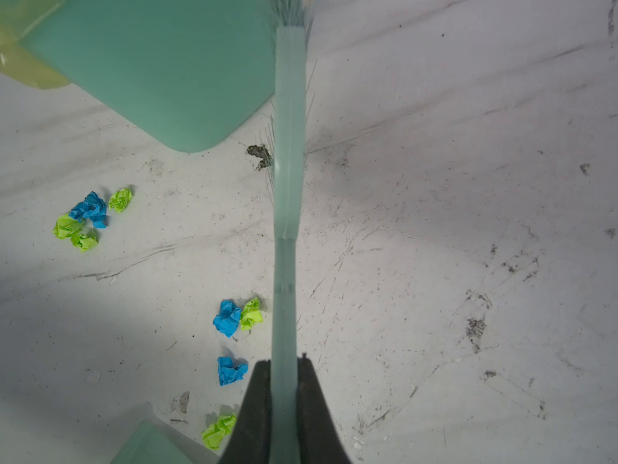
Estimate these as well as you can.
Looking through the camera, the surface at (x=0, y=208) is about 28 cm away.
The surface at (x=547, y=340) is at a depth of 25 cm.
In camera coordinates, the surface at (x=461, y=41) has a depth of 28 cm.
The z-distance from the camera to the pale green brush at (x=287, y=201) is 9 cm.
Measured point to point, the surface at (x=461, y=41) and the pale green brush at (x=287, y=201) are 31 cm apart.
